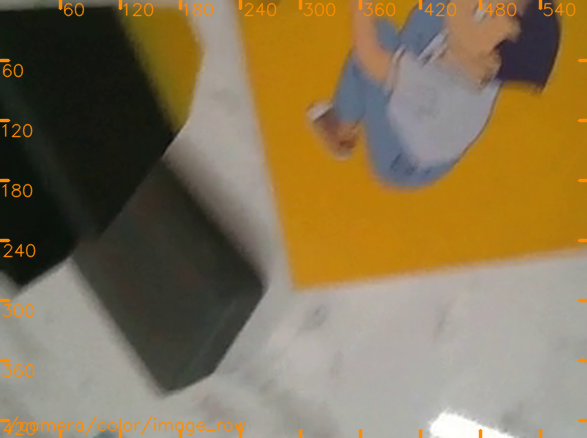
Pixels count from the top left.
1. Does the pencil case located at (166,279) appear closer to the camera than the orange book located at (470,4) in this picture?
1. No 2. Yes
1
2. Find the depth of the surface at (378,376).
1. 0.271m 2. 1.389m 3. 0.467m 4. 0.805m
1
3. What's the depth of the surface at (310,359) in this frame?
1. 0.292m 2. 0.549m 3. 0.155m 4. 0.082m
1
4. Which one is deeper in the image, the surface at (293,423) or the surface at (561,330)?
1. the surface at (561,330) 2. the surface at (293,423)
2
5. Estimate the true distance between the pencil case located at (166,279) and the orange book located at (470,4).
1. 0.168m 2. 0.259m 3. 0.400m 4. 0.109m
1
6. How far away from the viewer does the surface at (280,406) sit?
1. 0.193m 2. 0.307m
2
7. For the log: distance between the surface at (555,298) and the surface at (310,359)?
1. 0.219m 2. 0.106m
2
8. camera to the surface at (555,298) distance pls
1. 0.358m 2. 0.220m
2
